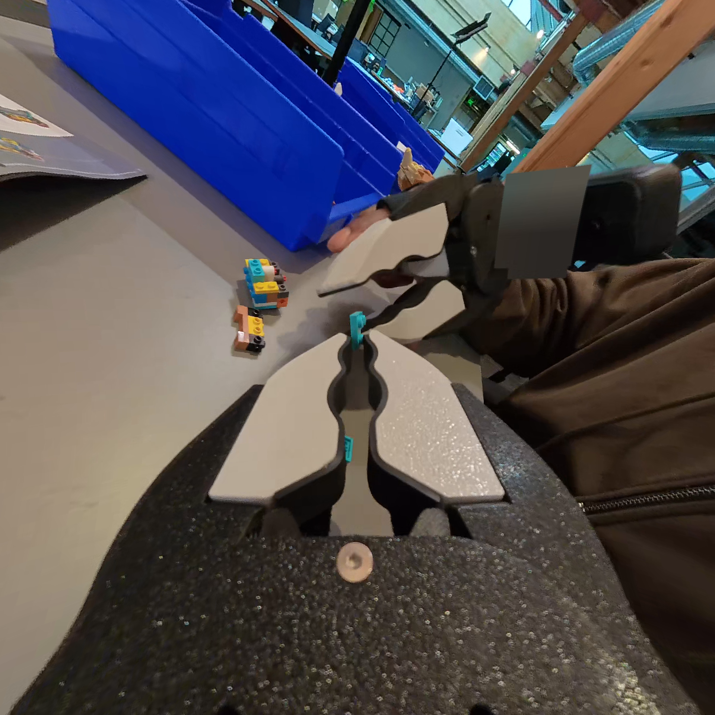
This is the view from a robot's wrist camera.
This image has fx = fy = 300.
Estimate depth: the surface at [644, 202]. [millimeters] 134 millimeters
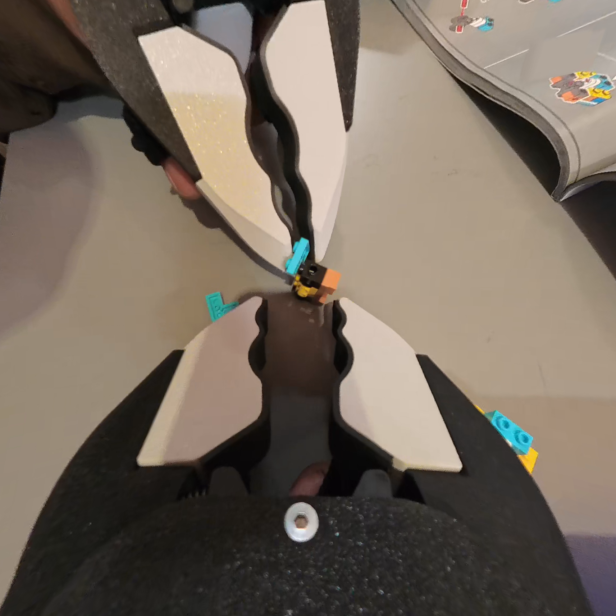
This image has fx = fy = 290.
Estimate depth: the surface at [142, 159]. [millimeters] 184 millimeters
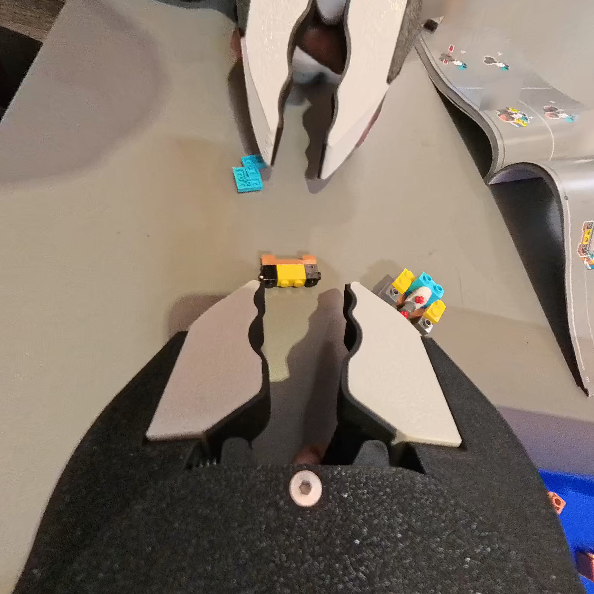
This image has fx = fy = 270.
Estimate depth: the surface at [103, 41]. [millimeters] 192 millimeters
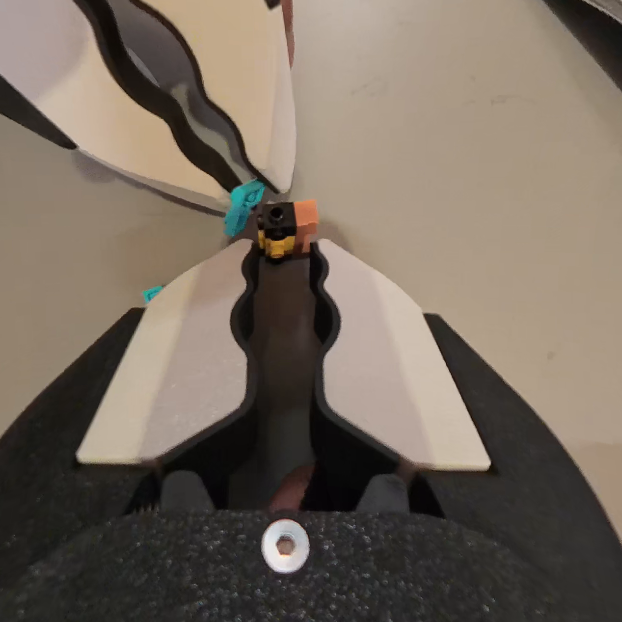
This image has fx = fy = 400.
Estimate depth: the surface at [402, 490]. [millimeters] 64 millimeters
